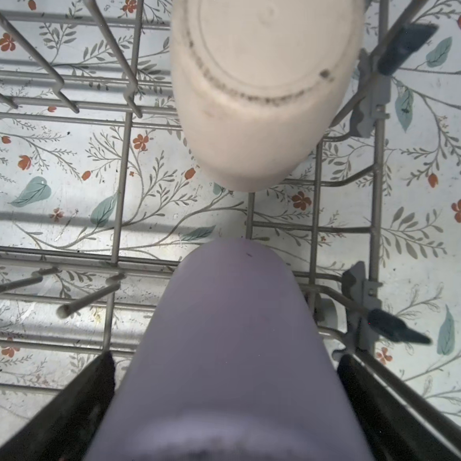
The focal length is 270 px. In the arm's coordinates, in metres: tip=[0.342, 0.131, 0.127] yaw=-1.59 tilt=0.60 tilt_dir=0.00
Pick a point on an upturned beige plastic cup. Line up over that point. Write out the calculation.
Upturned beige plastic cup: at (263, 87)
Going straight down, the gripper lands at: (225, 305)
Error right in the picture ≈ 0.011 m
Error up in the picture ≈ 0.079 m
Picture right, in the arm's axes = (cos(yaw), sin(yaw)) = (cos(-1.59), sin(-1.59)) = (-0.019, -1.000)
Picture up, in the arm's axes = (-sin(yaw), cos(yaw)) = (1.000, -0.019)
Move = error right * picture right + error up * picture up = 0.011 * (-0.019, -1.000) + 0.079 * (1.000, -0.019) = (0.079, -0.013) m
Goal = tip + move = (0.342, 0.131) + (0.079, -0.013) = (0.421, 0.118) m
Length of the move = sqrt(0.079^2 + (-0.013)^2) = 0.080 m
Already lined up (within 0.02 m)? 0.080 >= 0.02, so no
